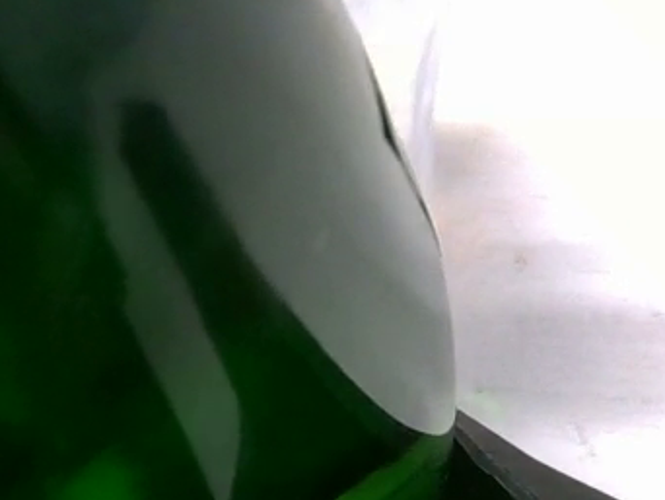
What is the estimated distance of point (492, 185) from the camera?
0.613 ft

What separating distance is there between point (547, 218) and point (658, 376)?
0.042 m

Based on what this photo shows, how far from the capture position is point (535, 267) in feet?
0.580

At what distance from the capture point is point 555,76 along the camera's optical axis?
202 mm

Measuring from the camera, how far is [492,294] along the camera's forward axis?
0.174 m

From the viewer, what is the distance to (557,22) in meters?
0.210

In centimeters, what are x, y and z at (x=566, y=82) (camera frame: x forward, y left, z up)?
(20.1, -5.7, 4.1)

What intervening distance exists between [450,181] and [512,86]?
32 mm

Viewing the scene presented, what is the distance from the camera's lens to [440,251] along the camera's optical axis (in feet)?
0.580

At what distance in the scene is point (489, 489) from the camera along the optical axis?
0.101 meters

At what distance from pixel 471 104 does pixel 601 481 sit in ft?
0.311

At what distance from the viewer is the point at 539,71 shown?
0.203m

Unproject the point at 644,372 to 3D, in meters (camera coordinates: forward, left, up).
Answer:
(0.165, -0.064, -0.026)

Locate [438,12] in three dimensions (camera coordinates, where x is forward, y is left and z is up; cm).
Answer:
(21.2, -2.7, 6.2)

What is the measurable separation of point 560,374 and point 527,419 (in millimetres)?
12

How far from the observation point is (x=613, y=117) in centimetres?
19.5
